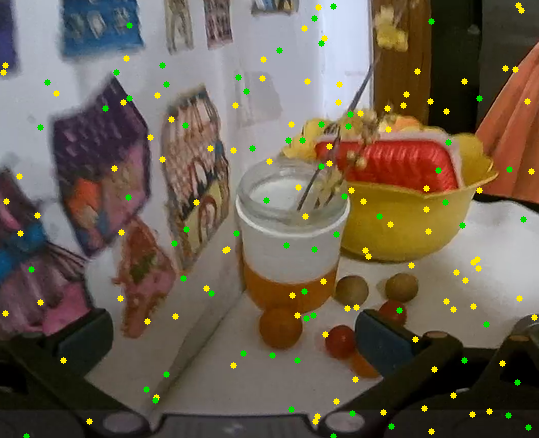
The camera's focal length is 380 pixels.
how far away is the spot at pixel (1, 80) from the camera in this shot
3.7 inches
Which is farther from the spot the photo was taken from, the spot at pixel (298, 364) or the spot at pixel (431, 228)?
the spot at pixel (431, 228)
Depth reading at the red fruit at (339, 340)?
10.1 inches
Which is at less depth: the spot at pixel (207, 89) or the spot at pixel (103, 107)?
the spot at pixel (103, 107)
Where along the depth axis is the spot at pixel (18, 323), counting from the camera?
4.6 inches
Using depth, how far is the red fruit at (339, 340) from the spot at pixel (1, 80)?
9.9 inches
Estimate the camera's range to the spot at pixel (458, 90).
23.9 inches
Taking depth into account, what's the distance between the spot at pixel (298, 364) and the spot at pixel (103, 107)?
8.4 inches
